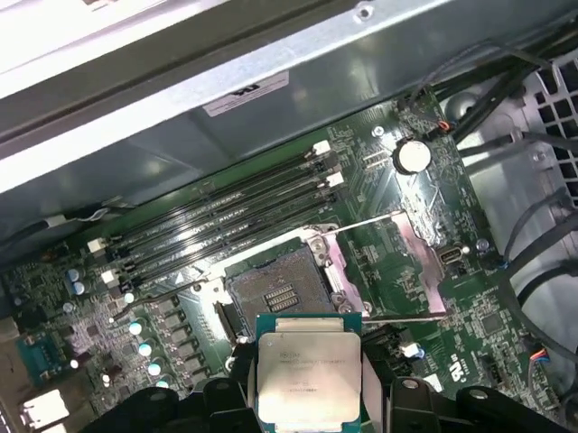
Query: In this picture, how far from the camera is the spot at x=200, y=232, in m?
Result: 0.229m, roughly.
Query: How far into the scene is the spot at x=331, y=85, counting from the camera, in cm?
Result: Looks like 15.2cm.
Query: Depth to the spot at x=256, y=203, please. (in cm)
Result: Around 22.9cm.
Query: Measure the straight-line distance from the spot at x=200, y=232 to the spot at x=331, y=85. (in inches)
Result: It's about 5.0in.
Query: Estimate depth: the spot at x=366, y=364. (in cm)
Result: 13.5cm or so.
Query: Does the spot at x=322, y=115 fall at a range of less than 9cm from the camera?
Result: no
